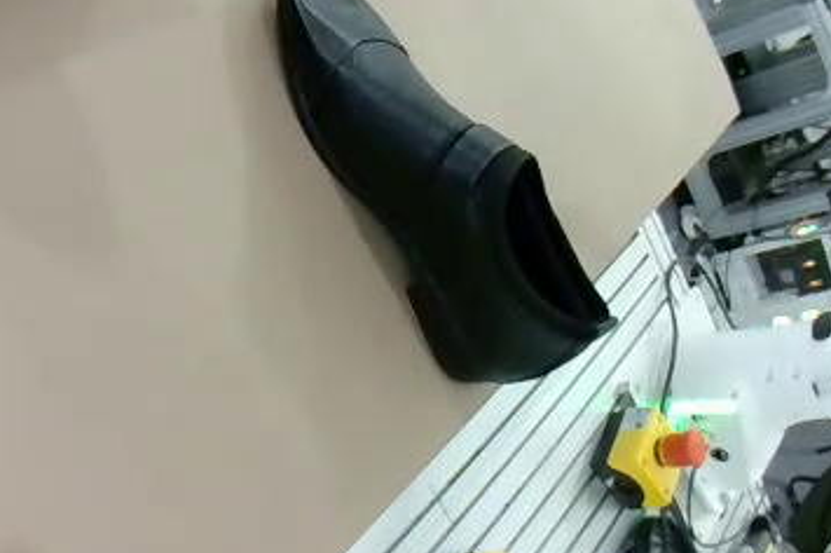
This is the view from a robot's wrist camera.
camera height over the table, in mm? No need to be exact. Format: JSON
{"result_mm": 350}
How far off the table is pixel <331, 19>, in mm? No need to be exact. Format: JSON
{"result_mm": 32}
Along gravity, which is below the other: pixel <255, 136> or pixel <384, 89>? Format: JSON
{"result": "pixel <255, 136>"}
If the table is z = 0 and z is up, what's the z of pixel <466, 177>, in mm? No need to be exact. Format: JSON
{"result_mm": 79}
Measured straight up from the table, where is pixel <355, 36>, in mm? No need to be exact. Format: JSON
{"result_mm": 37}
